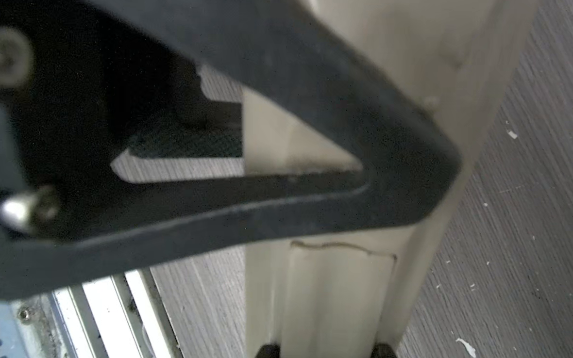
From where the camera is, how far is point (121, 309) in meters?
0.241

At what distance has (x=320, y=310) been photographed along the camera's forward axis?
78 millimetres

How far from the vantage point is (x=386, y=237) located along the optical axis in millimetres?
66

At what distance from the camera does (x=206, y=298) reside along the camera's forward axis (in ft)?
0.762

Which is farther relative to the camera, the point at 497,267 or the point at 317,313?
the point at 497,267

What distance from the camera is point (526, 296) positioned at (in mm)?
196

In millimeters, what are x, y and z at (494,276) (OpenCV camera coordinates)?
(137, 60, 200)

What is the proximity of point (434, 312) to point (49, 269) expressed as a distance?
0.212 m

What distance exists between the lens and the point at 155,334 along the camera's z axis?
23.7 centimetres

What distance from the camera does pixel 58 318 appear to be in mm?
245

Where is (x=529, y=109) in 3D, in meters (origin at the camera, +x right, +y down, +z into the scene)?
(0.162, -0.043, 0.197)

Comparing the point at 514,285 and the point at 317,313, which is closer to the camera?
the point at 317,313

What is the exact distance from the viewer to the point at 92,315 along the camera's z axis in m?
0.245

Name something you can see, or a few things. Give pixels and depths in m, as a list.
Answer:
- remote control (385, 29): 0.048 m
- battery cover (336, 307): 0.077 m

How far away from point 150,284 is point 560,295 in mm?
274

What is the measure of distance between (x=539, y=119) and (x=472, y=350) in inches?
5.89

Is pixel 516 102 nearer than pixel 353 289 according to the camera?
No
